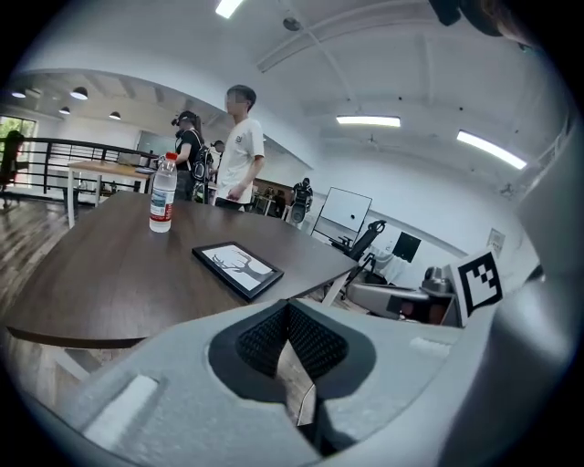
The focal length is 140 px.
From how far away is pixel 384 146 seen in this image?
2665 millimetres

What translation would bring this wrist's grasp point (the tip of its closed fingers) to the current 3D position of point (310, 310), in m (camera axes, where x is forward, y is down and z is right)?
(-0.029, -0.003, 0.007)

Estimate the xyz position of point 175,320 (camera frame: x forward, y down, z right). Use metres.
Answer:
(0.142, 0.127, -0.158)

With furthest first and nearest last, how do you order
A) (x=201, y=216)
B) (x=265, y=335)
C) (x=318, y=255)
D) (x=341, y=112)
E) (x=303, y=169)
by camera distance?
(x=303, y=169), (x=341, y=112), (x=318, y=255), (x=201, y=216), (x=265, y=335)

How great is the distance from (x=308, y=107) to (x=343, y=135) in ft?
3.839

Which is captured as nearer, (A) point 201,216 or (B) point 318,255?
(A) point 201,216

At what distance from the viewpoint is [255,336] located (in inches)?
2.48

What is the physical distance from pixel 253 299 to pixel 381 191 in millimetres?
3642

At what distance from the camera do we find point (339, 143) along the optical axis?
3493 mm

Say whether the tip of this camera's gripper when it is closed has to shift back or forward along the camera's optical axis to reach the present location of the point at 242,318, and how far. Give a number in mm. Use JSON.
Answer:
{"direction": "back", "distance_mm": 41}

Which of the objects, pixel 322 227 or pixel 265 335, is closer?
pixel 265 335

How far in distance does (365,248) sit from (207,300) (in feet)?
5.205

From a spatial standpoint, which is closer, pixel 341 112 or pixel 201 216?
pixel 201 216

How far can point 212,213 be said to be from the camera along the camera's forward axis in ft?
2.154

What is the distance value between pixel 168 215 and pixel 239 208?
2.305 ft

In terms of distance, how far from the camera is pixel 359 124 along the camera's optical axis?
248.0 cm

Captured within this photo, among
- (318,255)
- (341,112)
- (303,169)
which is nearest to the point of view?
(318,255)

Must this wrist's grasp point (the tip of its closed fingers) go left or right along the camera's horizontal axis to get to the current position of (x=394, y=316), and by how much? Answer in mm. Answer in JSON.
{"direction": "right", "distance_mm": 109}

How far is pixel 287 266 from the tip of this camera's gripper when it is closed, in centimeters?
33.5

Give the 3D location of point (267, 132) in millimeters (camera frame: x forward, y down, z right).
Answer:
(2637, -2170, -437)

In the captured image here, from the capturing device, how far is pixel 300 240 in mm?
801

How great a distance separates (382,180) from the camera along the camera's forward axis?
2842 mm

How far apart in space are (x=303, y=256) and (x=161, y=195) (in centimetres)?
52.9

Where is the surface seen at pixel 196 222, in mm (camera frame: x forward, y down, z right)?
(487, -36, -359)

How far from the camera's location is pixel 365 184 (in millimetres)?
3100

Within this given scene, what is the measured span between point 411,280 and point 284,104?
4.848 m

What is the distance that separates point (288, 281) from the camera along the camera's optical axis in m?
0.359
